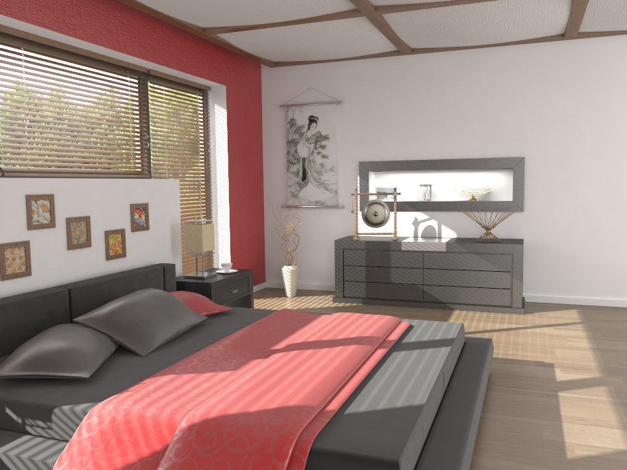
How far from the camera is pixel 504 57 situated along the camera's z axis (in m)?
5.40

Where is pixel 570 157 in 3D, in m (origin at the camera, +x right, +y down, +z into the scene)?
(2.35, -0.71, 5.28)

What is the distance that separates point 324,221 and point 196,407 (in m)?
4.22

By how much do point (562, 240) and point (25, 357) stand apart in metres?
4.60

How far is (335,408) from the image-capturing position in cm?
209

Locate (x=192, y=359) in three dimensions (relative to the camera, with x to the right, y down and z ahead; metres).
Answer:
(-0.56, 0.57, 2.65)

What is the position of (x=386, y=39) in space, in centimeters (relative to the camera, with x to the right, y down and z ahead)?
(62, -167, 492)

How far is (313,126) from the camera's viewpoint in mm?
6092

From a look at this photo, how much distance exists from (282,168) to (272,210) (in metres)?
0.58

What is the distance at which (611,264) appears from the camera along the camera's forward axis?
524 centimetres

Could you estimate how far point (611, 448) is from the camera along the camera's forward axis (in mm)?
2473

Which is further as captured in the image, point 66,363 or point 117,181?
point 117,181

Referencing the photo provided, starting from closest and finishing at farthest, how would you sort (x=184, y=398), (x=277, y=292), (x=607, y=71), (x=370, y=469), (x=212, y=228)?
1. (x=370, y=469)
2. (x=184, y=398)
3. (x=212, y=228)
4. (x=607, y=71)
5. (x=277, y=292)

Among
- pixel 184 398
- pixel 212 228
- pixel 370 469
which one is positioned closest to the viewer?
pixel 370 469

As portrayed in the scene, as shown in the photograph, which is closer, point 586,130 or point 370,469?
point 370,469

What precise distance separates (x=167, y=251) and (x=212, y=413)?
8.84 feet

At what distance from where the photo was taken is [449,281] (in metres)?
5.20

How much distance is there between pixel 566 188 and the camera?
5.31 metres

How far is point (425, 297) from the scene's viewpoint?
5.29 m

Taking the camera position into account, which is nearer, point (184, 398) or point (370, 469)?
point (370, 469)

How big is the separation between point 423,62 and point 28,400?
4.68 m

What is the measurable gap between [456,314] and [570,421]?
7.39 ft

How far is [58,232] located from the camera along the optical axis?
3.46 metres
